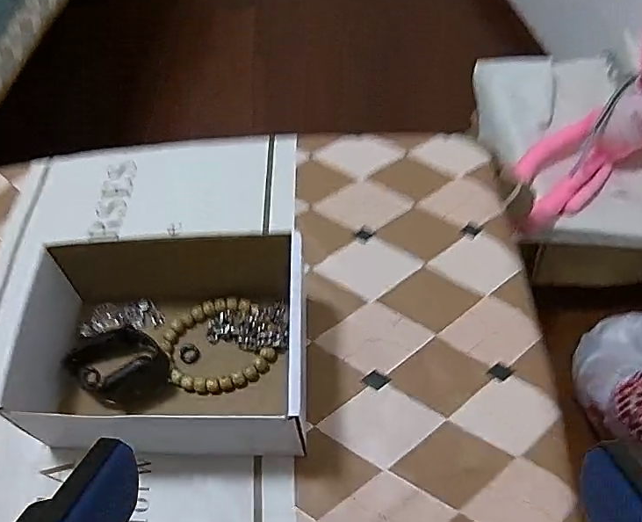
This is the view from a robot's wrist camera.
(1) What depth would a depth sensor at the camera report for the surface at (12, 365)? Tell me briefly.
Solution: Estimated at 286 mm.
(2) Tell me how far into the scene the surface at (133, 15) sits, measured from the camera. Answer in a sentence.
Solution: The depth is 1583 mm.
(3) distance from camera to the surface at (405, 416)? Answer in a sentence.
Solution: It's about 328 mm away.
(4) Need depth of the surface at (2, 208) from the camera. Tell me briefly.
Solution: About 456 mm.
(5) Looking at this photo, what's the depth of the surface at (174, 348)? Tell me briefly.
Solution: Somewhere near 362 mm.
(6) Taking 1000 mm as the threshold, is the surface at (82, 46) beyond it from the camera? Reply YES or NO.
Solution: YES
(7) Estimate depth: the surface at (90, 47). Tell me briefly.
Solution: 1475 mm from the camera.
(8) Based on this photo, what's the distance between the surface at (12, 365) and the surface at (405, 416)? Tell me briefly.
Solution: Estimated: 246 mm.
